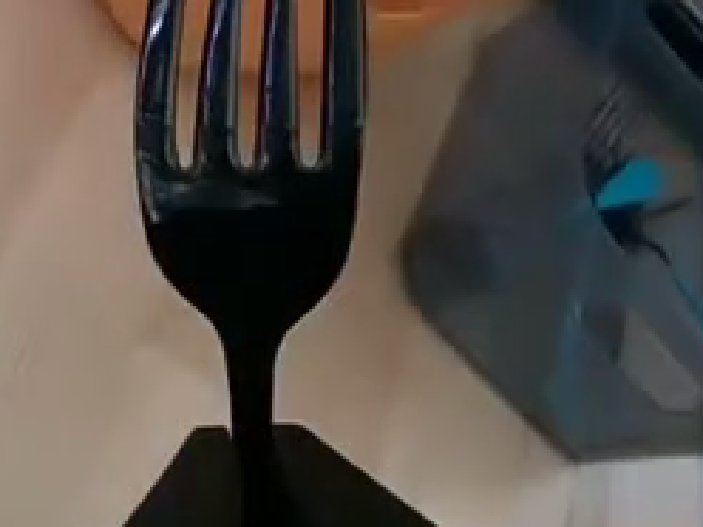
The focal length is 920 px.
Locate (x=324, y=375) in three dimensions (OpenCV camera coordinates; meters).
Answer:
(-0.010, 0.037, 0.303)

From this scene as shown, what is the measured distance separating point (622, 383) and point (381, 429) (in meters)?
0.085

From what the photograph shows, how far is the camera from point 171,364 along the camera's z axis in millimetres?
261

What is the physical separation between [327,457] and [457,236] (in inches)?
9.49

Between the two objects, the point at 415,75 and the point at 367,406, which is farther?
the point at 415,75

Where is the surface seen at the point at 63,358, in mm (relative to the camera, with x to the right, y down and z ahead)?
(-77, 25, 237)

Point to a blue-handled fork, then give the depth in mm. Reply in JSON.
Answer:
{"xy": [253, 239], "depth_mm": 102}

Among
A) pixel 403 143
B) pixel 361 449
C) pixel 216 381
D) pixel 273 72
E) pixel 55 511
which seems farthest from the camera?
pixel 403 143

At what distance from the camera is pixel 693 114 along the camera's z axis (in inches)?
18.59

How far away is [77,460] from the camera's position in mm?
229

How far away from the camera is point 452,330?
348 mm

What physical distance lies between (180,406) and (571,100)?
168mm

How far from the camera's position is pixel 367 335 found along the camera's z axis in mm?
324

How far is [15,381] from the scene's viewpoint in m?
0.224

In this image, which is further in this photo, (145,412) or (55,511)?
(145,412)

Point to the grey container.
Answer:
(605, 211)

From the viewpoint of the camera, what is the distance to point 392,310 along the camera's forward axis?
33.7cm

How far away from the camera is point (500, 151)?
34.0 cm

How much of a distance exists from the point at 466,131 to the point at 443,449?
127mm
